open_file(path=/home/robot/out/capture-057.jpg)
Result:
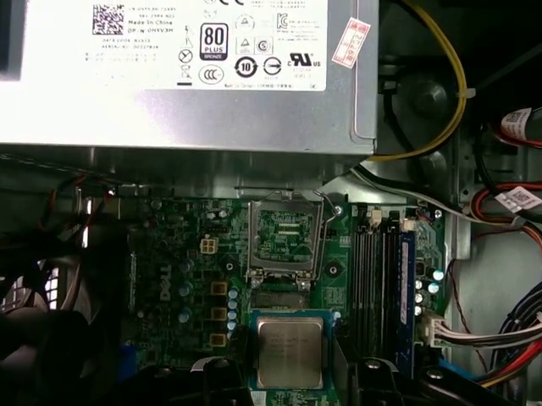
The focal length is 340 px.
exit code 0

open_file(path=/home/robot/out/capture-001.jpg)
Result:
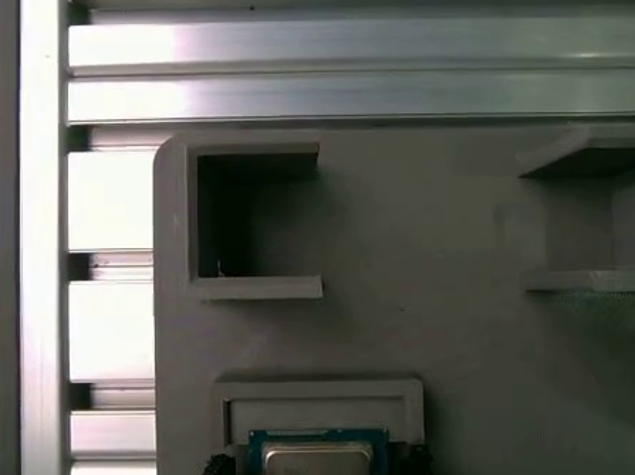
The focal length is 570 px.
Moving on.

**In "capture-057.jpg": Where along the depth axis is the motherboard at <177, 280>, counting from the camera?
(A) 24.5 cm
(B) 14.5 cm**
A

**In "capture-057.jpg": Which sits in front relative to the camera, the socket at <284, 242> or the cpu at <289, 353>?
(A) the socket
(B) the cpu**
B

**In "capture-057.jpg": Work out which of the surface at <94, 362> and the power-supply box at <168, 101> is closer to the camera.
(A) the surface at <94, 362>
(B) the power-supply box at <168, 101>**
B

